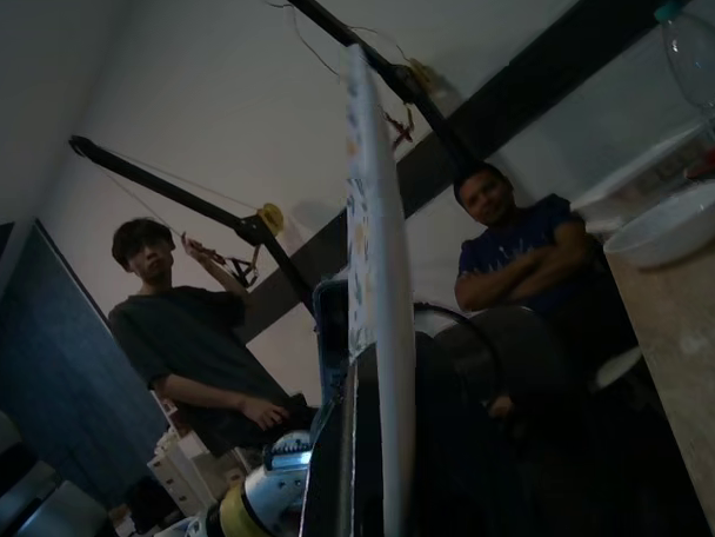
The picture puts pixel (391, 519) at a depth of 6.2 centimetres.
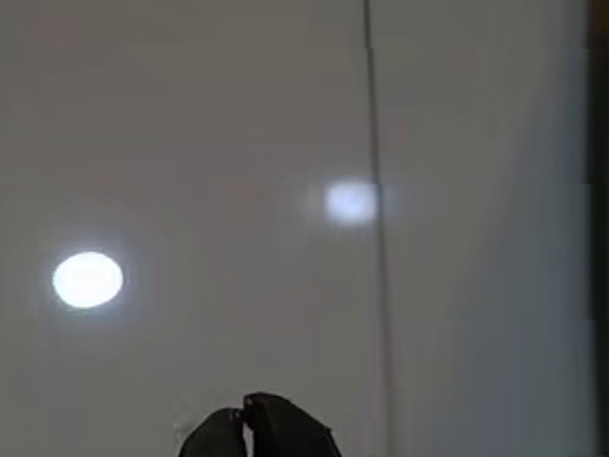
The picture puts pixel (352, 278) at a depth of 71.1 centimetres.
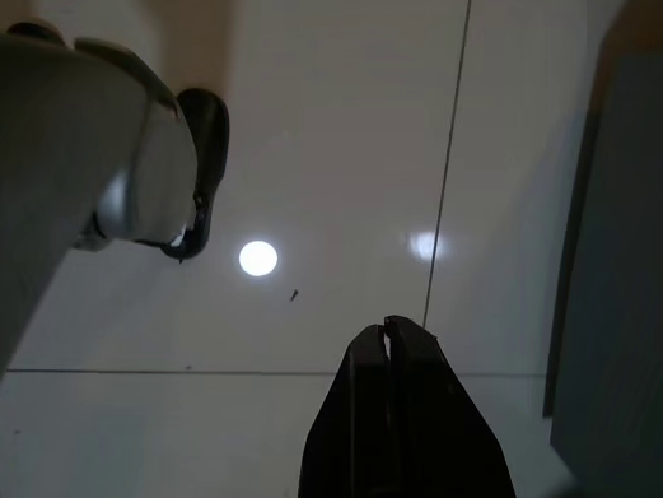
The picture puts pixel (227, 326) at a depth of 67.3 centimetres.
